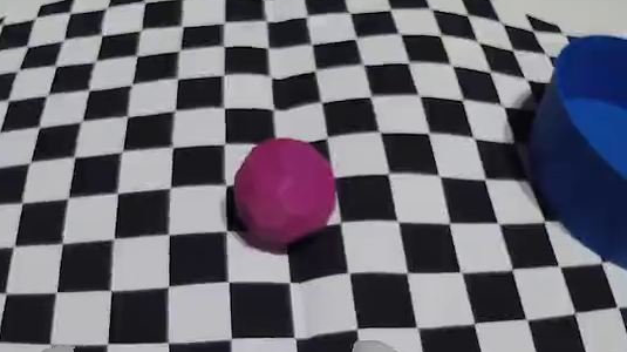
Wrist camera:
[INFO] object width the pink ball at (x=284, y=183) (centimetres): 3.3
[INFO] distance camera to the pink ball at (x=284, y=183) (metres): 0.196
